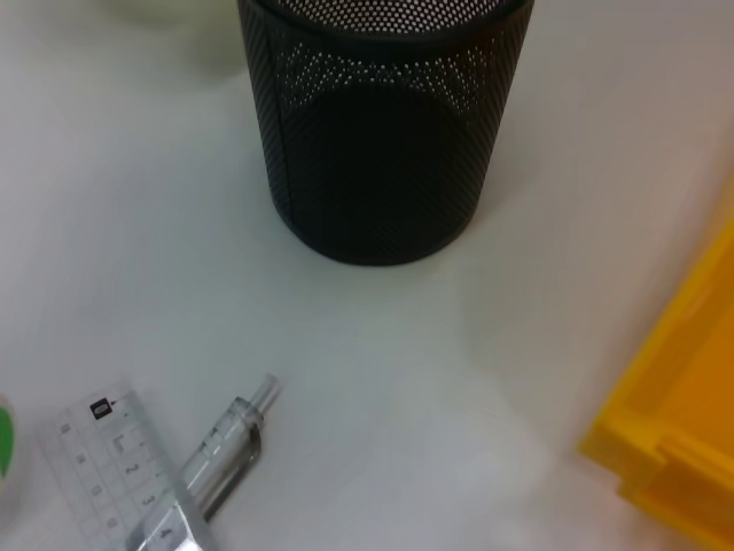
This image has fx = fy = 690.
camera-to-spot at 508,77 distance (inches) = 7
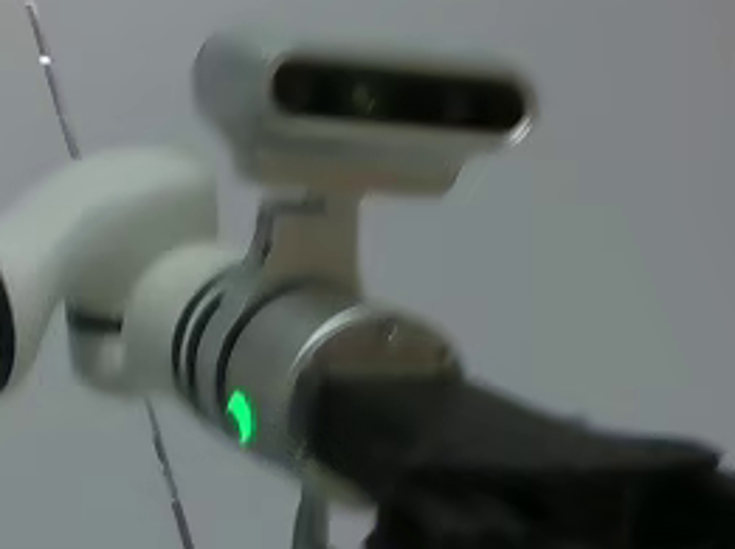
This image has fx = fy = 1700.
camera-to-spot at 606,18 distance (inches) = 39
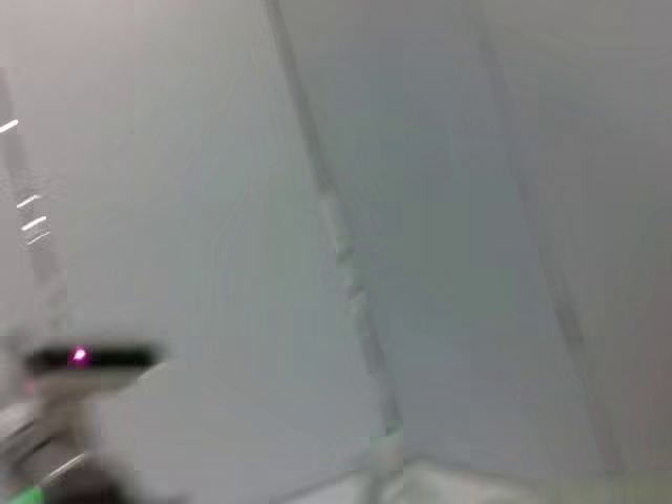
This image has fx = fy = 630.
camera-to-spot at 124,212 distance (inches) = 33
